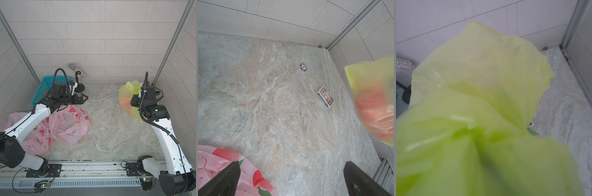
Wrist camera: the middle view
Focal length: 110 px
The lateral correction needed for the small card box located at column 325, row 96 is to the right.
